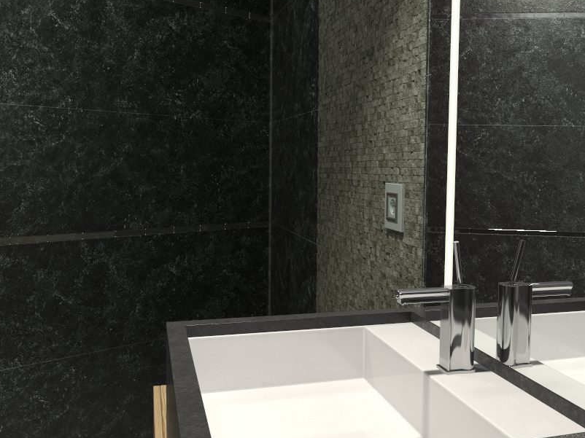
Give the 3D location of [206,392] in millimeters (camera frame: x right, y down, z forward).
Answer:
(-187, 381, 1438)

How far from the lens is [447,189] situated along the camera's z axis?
134 centimetres

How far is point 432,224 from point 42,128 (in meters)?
2.00

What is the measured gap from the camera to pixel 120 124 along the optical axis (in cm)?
304

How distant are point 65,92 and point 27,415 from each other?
1.39m

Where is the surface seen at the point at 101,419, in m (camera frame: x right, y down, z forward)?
(-0.88, 0.93, 3.09)

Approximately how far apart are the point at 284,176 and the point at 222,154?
386mm

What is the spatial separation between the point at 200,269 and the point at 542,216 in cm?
253

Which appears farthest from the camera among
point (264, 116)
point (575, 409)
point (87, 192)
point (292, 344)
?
point (264, 116)

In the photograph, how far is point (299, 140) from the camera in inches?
114

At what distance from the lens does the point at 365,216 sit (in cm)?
200

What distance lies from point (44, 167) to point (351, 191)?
1437mm

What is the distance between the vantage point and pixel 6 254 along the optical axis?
278cm

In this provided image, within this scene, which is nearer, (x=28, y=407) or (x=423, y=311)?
(x=423, y=311)

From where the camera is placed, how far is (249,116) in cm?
348

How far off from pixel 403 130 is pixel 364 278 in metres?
0.55

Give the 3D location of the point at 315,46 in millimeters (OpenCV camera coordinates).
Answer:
(96, -709, 2607)

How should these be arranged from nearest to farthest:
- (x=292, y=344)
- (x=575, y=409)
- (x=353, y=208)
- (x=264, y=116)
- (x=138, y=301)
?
(x=575, y=409) → (x=292, y=344) → (x=353, y=208) → (x=138, y=301) → (x=264, y=116)

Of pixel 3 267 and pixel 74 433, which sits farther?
pixel 74 433

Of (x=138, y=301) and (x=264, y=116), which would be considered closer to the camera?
(x=138, y=301)

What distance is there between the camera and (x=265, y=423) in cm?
127

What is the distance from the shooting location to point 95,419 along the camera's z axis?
3.08 meters

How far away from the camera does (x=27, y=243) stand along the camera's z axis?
2.83 m
